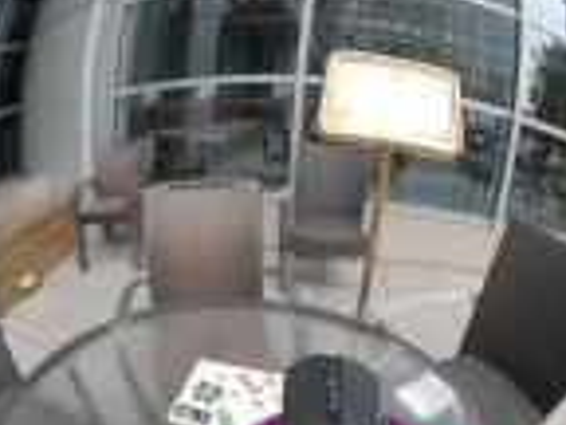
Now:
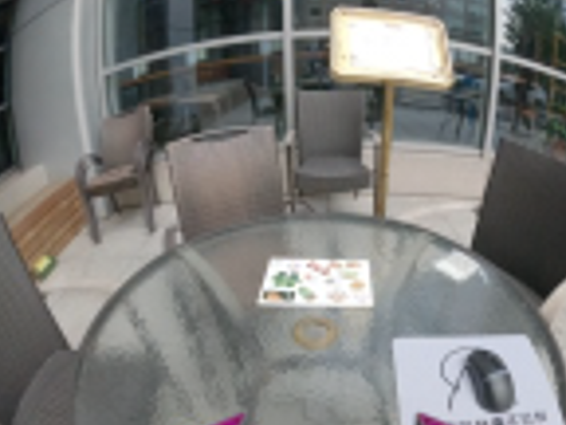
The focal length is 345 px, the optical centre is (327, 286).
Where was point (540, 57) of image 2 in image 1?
[561, 121]
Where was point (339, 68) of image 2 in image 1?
[328, 124]
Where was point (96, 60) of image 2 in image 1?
[108, 80]
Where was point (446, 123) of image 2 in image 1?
[458, 189]
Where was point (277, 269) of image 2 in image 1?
[201, 377]
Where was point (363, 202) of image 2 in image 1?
[358, 272]
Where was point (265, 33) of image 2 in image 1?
[282, 75]
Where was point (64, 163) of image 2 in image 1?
[63, 182]
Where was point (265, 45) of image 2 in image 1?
[277, 87]
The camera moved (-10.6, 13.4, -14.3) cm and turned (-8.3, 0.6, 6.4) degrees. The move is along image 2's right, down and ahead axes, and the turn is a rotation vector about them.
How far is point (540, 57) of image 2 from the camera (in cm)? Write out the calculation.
In image 1: (561, 121)
Lens distortion: too large to triangulate
Depth ≈ 214.1 cm
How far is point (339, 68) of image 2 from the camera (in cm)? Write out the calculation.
In image 1: (328, 124)
Lens distortion: too large to triangulate
Depth ≈ 97.6 cm
